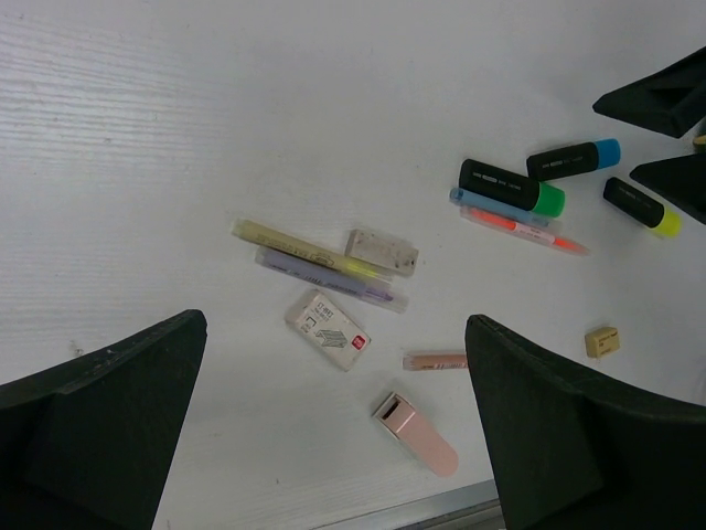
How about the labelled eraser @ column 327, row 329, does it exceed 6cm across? no
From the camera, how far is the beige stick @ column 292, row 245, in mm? 287mm
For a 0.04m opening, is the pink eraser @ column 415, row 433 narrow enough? yes
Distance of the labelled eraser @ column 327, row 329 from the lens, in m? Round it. 0.29m
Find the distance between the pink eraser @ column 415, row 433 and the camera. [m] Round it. 0.31m
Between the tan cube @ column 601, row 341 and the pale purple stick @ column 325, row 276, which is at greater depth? the tan cube
